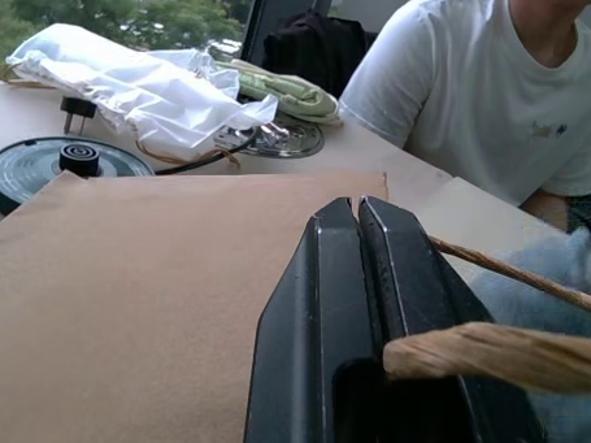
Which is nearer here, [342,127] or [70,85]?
[70,85]

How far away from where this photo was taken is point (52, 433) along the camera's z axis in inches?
4.78

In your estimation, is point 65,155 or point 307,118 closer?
point 65,155

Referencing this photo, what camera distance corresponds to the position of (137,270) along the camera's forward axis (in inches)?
6.63

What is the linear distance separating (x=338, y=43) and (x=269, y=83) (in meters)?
0.373

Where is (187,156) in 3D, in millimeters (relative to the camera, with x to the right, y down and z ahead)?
(-95, -57, 450)

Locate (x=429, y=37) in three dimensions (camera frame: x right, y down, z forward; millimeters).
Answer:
(200, -277, 743)

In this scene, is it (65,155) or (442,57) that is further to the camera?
(442,57)

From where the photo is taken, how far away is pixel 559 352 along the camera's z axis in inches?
2.38

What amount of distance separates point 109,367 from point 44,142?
32.6 centimetres

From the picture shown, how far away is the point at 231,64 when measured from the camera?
0.645 m

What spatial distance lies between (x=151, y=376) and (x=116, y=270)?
50 mm

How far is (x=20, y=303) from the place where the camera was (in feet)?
0.516

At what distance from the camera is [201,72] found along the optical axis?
0.586 meters

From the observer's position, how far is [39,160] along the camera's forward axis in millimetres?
372

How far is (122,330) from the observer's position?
14.6 cm

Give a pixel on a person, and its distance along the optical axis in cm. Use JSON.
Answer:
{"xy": [511, 70], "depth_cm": 74.5}

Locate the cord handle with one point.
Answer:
(524, 357)

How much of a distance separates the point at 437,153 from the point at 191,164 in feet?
1.550
